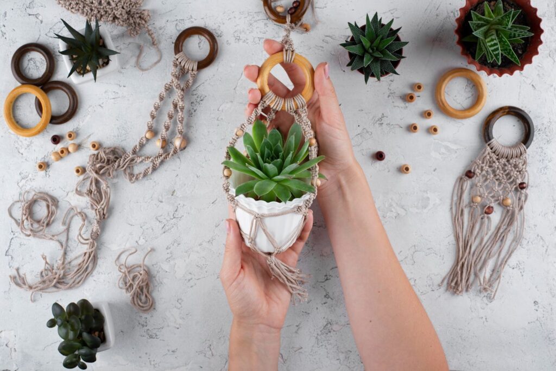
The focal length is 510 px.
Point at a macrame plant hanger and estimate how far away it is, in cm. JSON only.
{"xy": [303, 119], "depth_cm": 62.1}
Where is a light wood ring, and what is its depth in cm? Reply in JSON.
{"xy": [280, 60], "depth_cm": 62.2}
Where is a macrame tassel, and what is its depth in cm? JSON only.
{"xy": [476, 234], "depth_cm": 73.8}
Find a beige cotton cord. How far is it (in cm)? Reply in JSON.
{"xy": [136, 281], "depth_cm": 72.7}
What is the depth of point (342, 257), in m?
0.693
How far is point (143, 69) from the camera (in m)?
0.729
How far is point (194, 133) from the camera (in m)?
0.733
